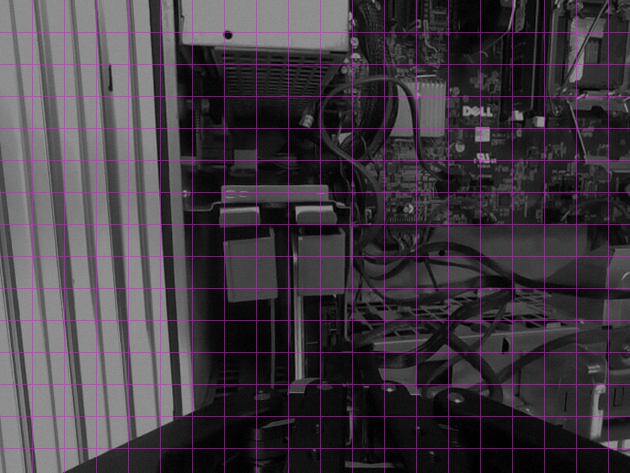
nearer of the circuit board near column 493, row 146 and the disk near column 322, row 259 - the disk
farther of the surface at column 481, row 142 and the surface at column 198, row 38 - the surface at column 481, row 142
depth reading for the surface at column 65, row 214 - 287 mm
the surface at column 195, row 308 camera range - 171 mm
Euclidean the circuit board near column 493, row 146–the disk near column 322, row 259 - 226 mm
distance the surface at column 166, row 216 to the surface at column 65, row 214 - 191 mm
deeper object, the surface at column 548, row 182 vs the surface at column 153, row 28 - the surface at column 548, row 182
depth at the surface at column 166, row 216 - 146 mm
